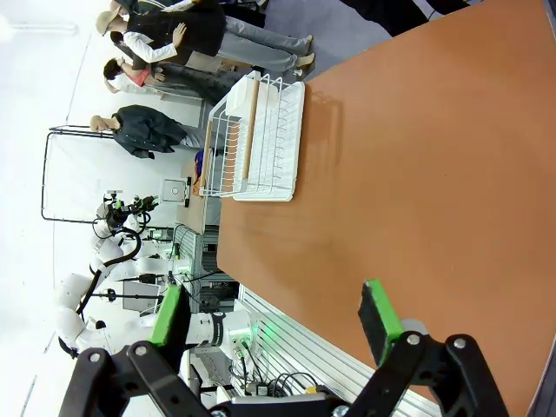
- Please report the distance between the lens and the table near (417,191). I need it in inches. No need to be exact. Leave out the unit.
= 18
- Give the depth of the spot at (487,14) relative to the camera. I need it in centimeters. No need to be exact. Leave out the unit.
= 32
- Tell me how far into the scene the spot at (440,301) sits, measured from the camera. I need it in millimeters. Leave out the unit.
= 396
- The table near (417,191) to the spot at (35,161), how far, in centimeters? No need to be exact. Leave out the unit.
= 412
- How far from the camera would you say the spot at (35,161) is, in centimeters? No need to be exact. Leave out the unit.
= 300
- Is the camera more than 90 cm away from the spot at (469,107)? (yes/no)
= No.
